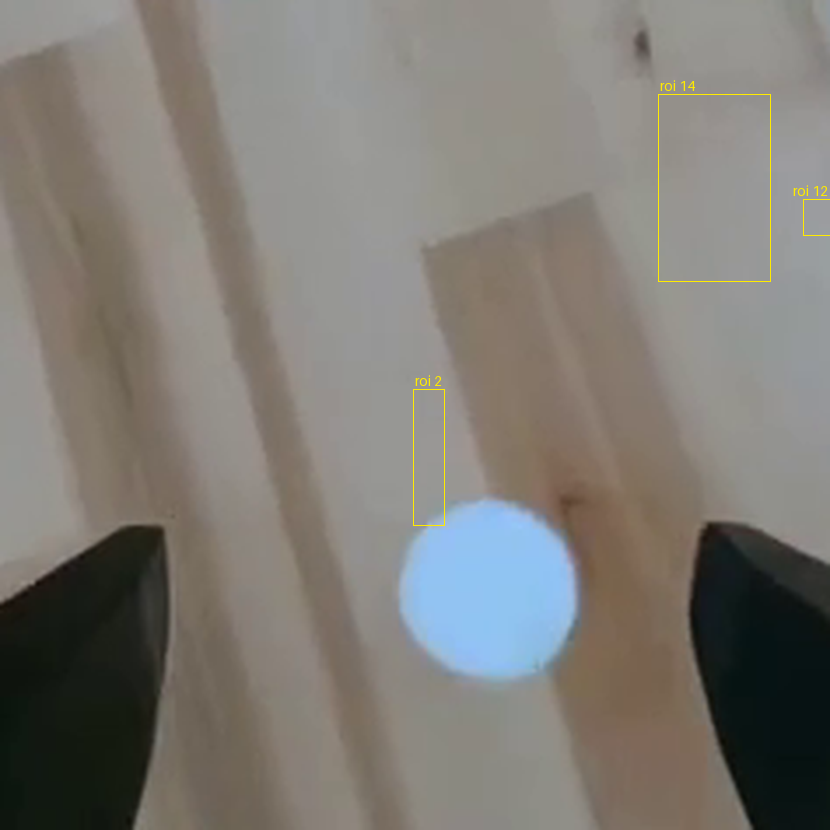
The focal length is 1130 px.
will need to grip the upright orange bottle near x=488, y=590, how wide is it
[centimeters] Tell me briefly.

Just about 2.8 centimeters.

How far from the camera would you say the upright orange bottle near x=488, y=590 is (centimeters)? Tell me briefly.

I'd say 17.1 centimeters.

